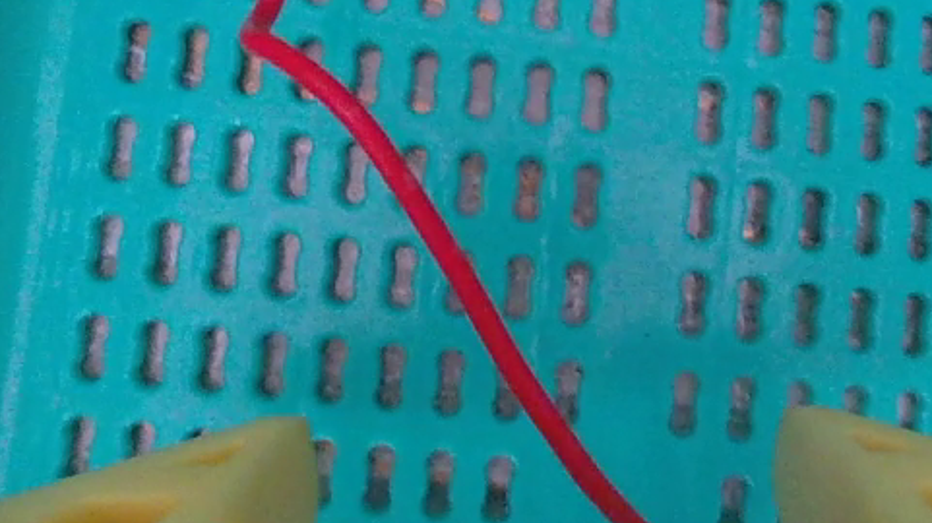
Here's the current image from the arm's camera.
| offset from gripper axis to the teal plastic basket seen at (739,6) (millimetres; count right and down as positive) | [+32, -43] |
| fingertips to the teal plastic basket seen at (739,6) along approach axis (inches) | 2 |
